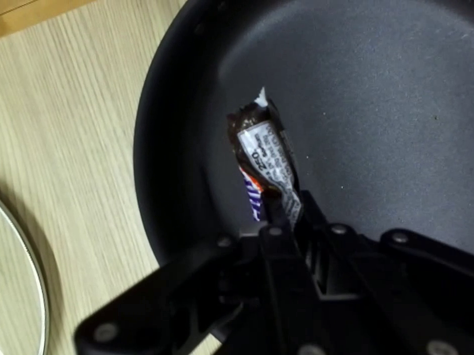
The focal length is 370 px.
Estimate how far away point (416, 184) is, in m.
0.249
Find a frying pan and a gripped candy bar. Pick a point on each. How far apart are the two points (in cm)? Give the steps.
Frying pan: at (398, 78), depth ≈ 24.3 cm
Gripped candy bar: at (256, 130), depth ≈ 15.7 cm
Offset in the image plane ≈ 11.3 cm
Depth offset = 24.3 - 15.7 = 8.6 cm
Straight-line distance = √(offset in the image plane² + depth offset²) = √(11.3² + 8.6²) = 14.2 cm
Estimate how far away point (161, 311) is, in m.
0.091
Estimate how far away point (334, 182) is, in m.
0.258
